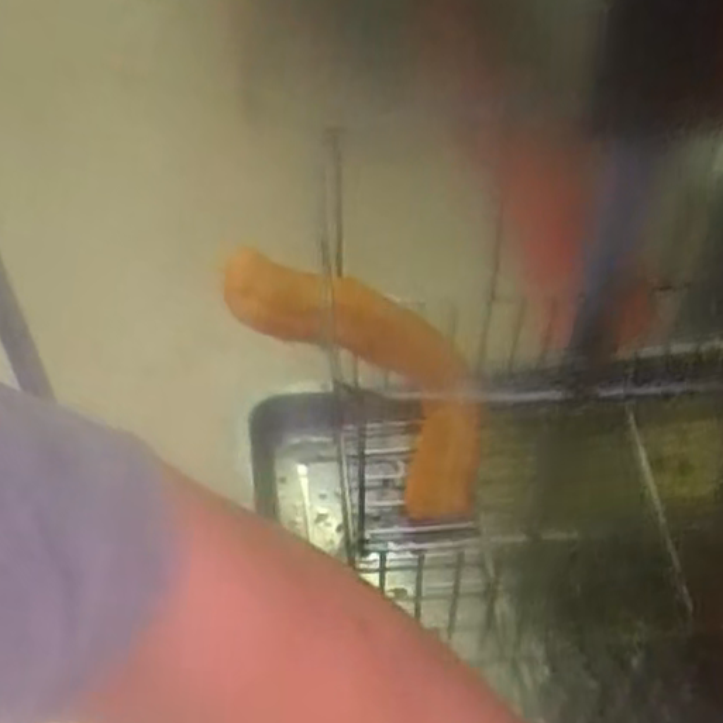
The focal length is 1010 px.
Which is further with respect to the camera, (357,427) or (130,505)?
(357,427)

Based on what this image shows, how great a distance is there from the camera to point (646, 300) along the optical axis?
85.5 centimetres

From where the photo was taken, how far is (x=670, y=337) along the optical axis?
0.850 m

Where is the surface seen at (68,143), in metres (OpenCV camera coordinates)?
(-0.242, -0.180, 0.834)

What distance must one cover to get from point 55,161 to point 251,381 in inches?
9.98

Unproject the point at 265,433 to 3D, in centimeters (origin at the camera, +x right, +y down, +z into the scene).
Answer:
(-8.1, 6.1, 84.9)

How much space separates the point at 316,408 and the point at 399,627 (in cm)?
50.1

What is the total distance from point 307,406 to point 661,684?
343mm

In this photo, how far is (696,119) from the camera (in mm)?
689

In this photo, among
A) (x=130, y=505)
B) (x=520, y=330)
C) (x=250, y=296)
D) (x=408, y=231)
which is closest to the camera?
(x=130, y=505)

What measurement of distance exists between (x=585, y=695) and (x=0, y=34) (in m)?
0.664

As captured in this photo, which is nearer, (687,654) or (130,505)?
(130,505)

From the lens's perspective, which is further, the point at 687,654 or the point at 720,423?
the point at 720,423

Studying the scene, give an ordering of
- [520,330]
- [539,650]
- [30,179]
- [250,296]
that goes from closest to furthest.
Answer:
[250,296], [539,650], [520,330], [30,179]

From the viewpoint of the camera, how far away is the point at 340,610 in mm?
324

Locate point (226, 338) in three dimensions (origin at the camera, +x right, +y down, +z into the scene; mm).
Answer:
(-121, -20, 905)

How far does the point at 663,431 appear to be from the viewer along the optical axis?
2.833ft

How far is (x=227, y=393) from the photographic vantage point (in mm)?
942

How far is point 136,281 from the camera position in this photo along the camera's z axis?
934 mm

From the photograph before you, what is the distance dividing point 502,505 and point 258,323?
0.856 feet

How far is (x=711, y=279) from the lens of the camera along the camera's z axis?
810 mm

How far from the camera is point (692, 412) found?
0.872 metres

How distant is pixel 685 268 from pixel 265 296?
36.4 centimetres
